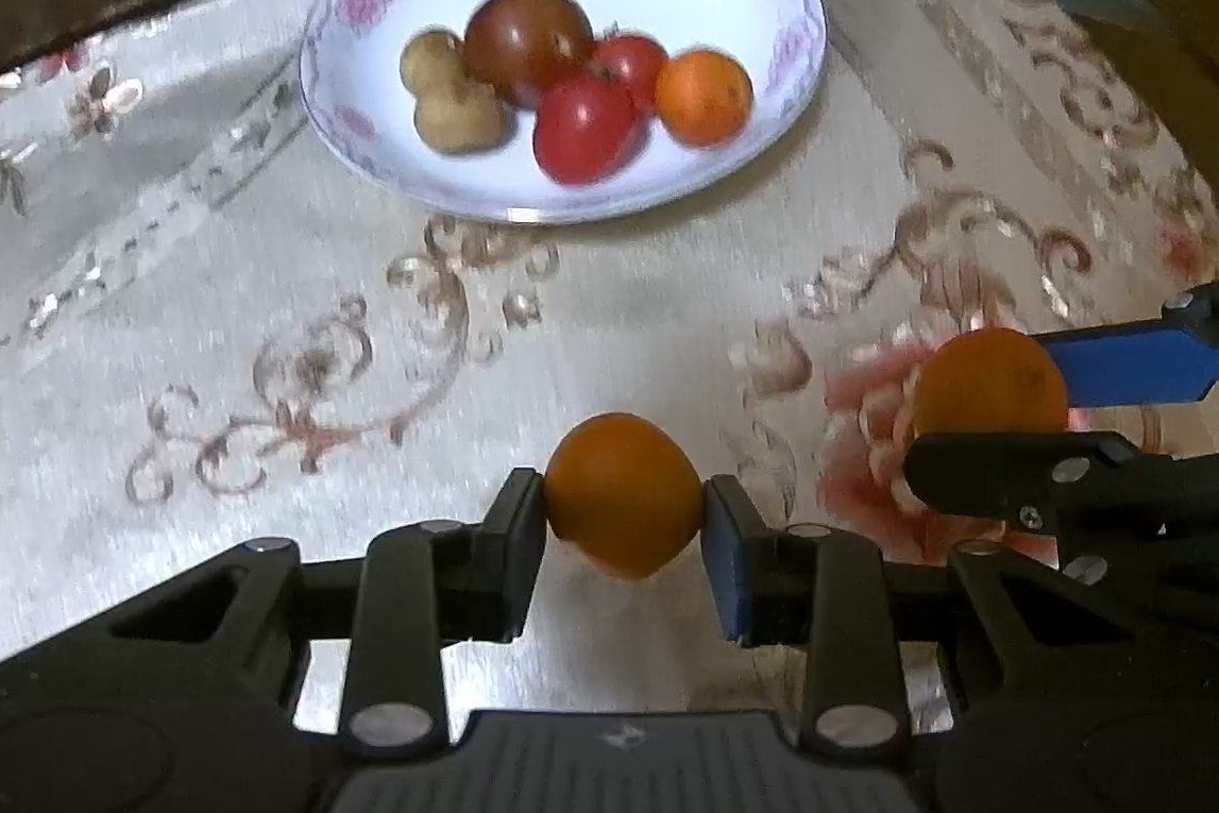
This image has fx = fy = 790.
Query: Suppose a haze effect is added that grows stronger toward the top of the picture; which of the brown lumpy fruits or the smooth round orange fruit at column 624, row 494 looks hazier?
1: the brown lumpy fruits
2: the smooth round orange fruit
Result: 1: the brown lumpy fruits
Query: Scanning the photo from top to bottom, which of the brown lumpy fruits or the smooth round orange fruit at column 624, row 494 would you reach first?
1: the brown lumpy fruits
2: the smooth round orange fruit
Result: 1: the brown lumpy fruits
